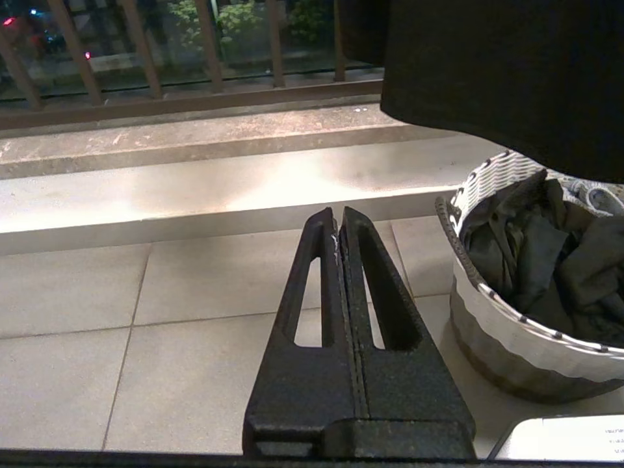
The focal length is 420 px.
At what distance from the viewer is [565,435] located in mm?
460

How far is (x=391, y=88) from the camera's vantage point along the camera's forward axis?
40.6 cm

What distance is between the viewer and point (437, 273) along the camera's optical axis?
0.876 metres

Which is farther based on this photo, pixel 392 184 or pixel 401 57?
pixel 392 184

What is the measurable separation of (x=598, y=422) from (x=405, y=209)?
0.599 meters

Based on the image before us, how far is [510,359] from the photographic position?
570mm

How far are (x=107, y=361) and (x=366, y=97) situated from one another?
73.6 centimetres

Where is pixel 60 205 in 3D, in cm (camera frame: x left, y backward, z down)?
(55.7, -92.1, -6.5)

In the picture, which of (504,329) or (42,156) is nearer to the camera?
(504,329)

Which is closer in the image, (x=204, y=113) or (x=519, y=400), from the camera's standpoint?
(x=519, y=400)

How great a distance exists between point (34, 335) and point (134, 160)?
0.405 metres

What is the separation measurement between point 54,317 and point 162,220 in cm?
29.9

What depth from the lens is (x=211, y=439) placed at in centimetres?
66.9

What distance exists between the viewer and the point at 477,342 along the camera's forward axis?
24.24 inches

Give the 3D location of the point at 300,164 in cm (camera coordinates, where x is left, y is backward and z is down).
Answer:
(2.2, -91.6, -15.0)

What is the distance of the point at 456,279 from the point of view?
0.620 m

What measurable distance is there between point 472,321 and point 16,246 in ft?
3.261

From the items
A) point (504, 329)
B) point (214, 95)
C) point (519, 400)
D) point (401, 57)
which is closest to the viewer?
point (401, 57)

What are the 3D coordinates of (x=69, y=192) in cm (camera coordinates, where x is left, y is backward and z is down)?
(52.4, -90.0, -9.1)

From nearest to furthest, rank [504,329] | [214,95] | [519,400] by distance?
[504,329] < [519,400] < [214,95]

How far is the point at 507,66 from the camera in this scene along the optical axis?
0.337 meters

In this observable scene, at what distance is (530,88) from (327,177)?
0.623 meters

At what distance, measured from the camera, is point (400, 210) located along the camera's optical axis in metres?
0.995
